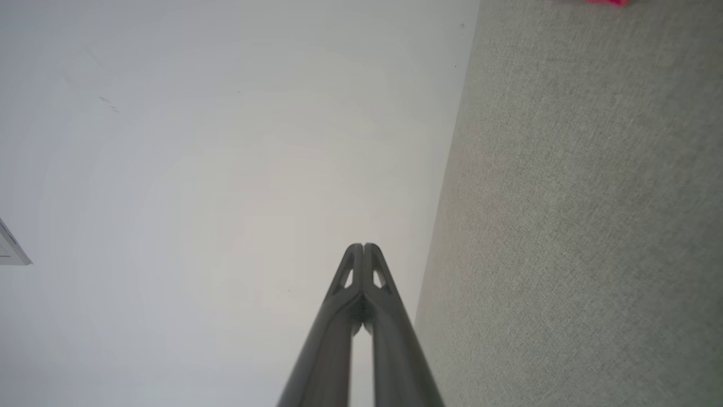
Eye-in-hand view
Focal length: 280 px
Report the depth value at pixel column 190, row 163. Use inches. Digits only.

23.8

the camera and pixel column 101, row 316 more than 20 inches apart?

yes

I'm trying to tell which is farther from the camera, pixel column 499, row 46 or pixel column 358, row 233.

pixel column 358, row 233

How much is the distance from pixel column 499, row 46 to pixel column 101, row 115? Use inches. Digits only.

28.5

I need to know if pixel column 101, row 115 is closer than 50 inches to the camera.

yes

Distance, pixel column 358, row 233 to pixel column 190, row 163? Use inches. Digits only.

16.5

Measure how far pixel column 183, row 169 and pixel column 101, row 316 are from each other. Use inches. Digits only.

21.4

I'd like the distance from the camera to pixel column 110, row 116. Use inches. Digits only.

21.7

